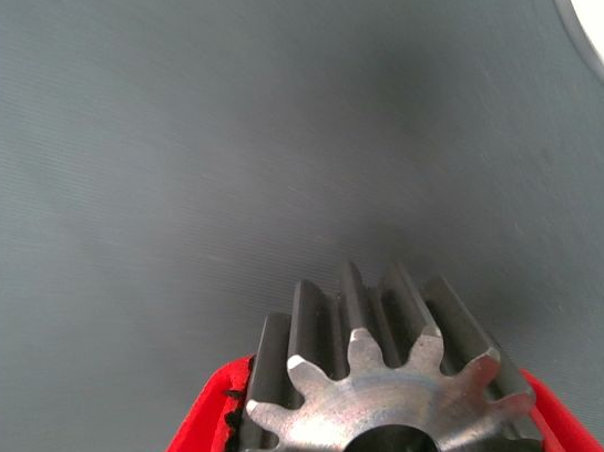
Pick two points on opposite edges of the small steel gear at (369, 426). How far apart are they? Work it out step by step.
True size ≈ 3.9 cm
Edge pixels: (260, 426), (511, 426)
Apparent size = 511 - 260 = 251 px
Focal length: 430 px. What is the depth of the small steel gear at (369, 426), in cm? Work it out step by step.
Depth = focal length * true size / apparent size = 430 * 3.9 / 251 = 6.7 cm
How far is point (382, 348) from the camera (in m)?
0.066
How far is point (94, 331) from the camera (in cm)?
14.7
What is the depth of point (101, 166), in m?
0.123
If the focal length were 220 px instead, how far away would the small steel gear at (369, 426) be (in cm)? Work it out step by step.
Depth = focal length * true size / apparent size = 220 * 3.9 / 251 = 3.4 cm
